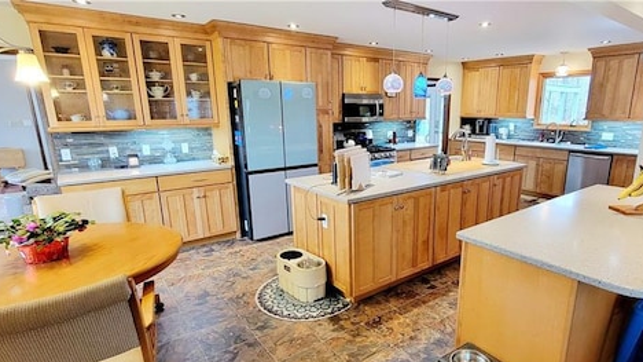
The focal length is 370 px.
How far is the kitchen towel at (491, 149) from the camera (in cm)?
395.1
